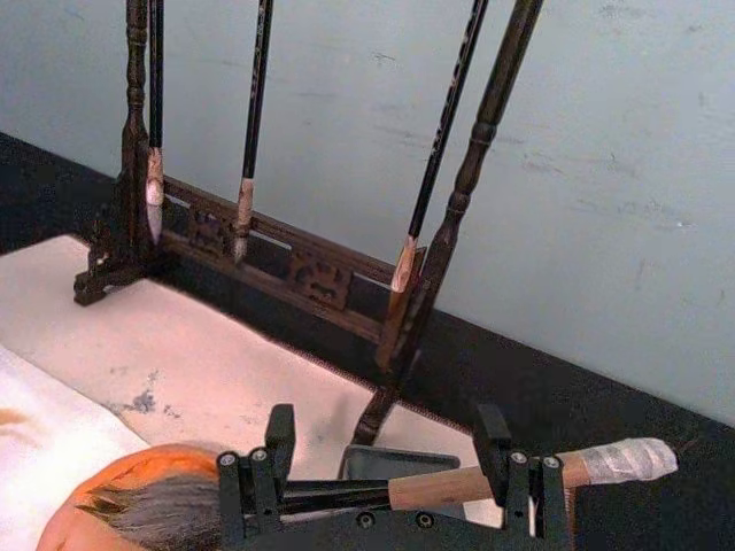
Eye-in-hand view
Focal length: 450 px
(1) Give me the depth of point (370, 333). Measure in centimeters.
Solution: 31.7 cm.
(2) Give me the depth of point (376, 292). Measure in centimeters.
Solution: 47.9 cm.
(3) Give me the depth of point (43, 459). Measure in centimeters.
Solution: 24.5 cm.
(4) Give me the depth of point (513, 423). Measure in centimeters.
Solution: 34.9 cm.
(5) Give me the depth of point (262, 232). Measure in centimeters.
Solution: 32.5 cm.
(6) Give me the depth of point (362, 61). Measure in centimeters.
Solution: 41.6 cm.
